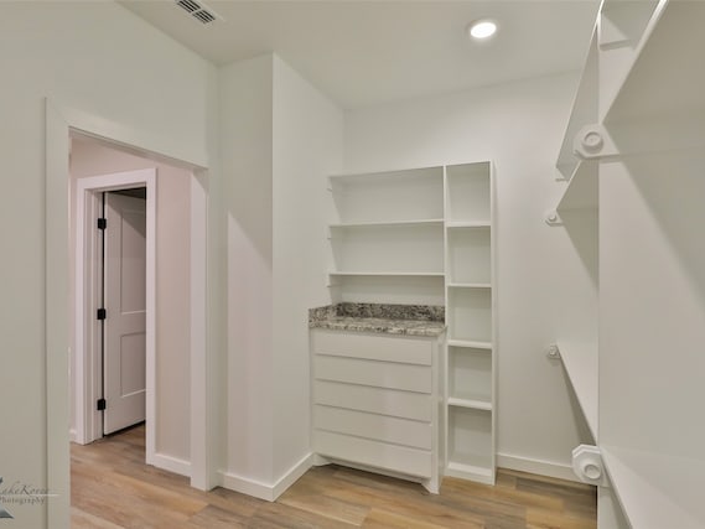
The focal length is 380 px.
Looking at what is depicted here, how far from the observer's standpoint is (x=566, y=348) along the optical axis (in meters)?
2.40

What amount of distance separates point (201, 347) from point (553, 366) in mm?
2350

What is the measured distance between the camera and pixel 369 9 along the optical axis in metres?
1.93

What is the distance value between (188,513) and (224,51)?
2.77 m

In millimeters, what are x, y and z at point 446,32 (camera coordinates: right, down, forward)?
(536, -1319, 2137)

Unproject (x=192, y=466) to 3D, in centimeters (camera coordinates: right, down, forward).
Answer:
(-104, 132, 245)

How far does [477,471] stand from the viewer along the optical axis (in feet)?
8.19

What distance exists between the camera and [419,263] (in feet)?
9.60

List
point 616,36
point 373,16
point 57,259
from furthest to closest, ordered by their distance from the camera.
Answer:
point 373,16, point 57,259, point 616,36

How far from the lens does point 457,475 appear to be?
253 centimetres

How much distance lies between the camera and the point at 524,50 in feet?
7.55

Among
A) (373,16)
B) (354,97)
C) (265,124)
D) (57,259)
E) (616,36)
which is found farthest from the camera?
(354,97)

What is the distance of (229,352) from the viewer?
2.45 meters

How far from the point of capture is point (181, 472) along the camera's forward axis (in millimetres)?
2606

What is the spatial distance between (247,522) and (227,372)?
0.85 metres

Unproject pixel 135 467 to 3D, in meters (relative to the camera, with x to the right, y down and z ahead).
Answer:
(-1.55, 1.45, 2.69)

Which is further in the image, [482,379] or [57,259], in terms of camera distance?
[482,379]

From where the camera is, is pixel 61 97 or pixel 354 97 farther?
pixel 354 97

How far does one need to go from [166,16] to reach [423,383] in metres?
2.55

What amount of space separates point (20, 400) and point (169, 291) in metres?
1.24

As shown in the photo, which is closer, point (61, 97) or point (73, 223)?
point (61, 97)

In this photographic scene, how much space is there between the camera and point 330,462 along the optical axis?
107 inches

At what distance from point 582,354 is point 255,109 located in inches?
99.9
